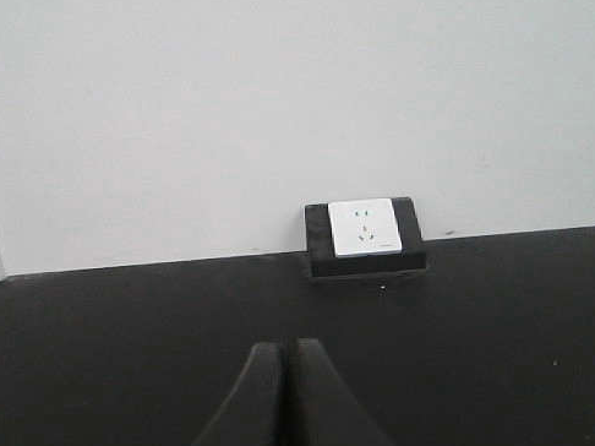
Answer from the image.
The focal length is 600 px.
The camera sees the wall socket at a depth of 77.7cm.
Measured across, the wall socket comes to 8.4cm.
